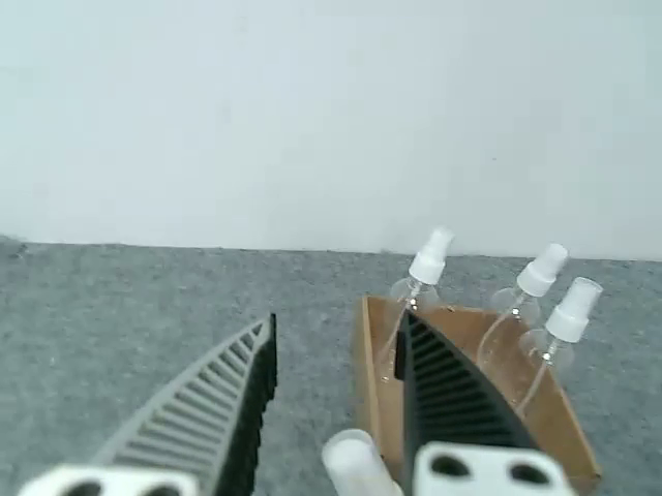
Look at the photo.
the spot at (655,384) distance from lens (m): 0.404
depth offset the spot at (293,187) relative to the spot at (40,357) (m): 0.143
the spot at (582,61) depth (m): 0.424
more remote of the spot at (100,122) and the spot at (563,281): spot at (563,281)
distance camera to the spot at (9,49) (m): 0.371
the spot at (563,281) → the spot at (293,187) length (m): 0.305
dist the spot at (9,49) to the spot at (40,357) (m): 0.245
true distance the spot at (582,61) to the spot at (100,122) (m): 0.437
